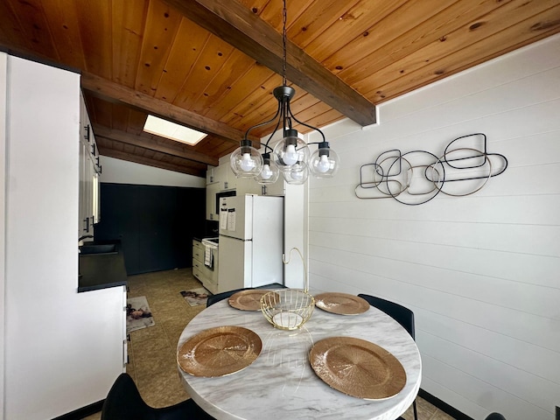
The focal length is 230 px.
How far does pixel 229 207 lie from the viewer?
3301 mm

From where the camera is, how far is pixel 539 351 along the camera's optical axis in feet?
4.35

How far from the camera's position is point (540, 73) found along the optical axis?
132cm

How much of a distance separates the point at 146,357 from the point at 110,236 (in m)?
3.51

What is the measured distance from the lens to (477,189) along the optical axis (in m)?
1.54

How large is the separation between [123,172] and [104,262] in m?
3.44

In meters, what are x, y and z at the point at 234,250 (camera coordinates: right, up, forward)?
(-0.63, -0.56, 3.13)

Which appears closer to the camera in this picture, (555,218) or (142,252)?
(555,218)

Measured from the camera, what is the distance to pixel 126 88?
2.37 meters

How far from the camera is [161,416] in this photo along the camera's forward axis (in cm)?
102

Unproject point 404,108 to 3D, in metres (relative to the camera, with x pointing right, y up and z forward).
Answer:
(1.05, 0.85, 1.93)

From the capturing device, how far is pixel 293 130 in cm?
122

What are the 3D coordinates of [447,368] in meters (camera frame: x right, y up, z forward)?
(1.24, -1.18, 1.70)

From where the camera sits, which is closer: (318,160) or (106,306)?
(318,160)

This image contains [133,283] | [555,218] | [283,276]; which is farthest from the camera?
[133,283]

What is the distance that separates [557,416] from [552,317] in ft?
1.56

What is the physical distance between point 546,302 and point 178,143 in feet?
15.6

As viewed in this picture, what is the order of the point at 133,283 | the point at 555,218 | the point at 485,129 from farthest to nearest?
the point at 133,283, the point at 485,129, the point at 555,218

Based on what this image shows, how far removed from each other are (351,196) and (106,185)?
16.4 ft

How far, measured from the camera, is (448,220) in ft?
5.50

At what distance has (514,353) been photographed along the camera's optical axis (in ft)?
4.63

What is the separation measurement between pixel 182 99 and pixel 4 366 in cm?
248

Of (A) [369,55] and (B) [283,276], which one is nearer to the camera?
(A) [369,55]
